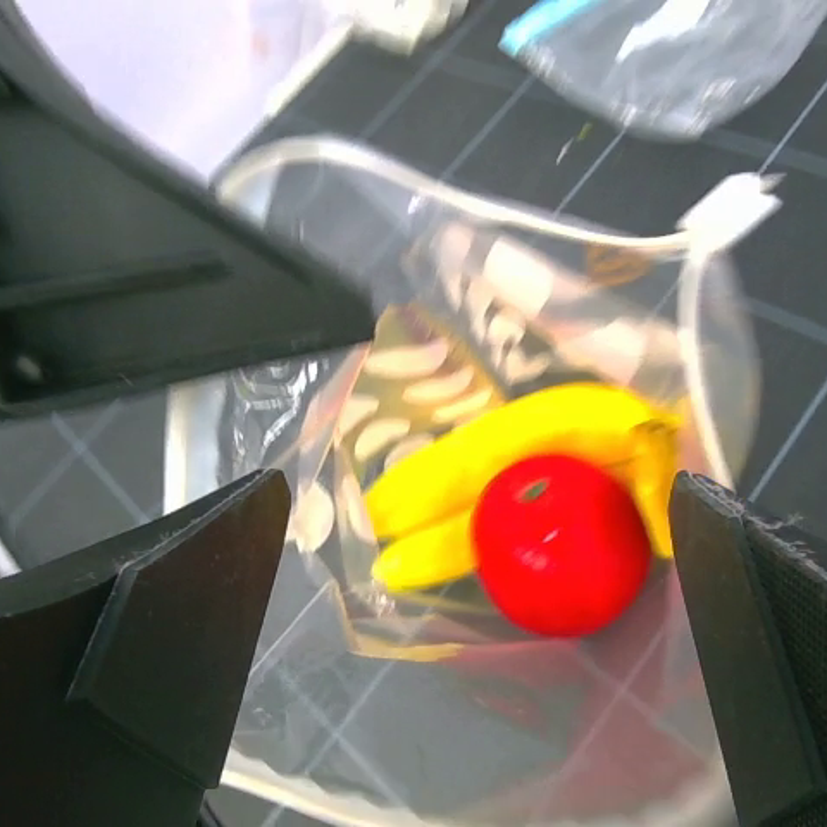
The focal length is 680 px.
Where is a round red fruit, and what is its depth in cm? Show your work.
Location: (559, 529)
Edges: (530, 458), (588, 633)
Apparent size = √((588 − 530)² + (633 − 458)²) = 184 px
Actual size ≈ 7.6 cm
Depth = focal length × actual size ÷ apparent size = 680 × 7.6 ÷ 184 = 28.1 cm
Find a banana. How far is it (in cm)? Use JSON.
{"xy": [584, 421], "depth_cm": 29.1}
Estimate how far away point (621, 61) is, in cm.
48.5
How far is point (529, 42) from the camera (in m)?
0.481
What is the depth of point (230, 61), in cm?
62.0
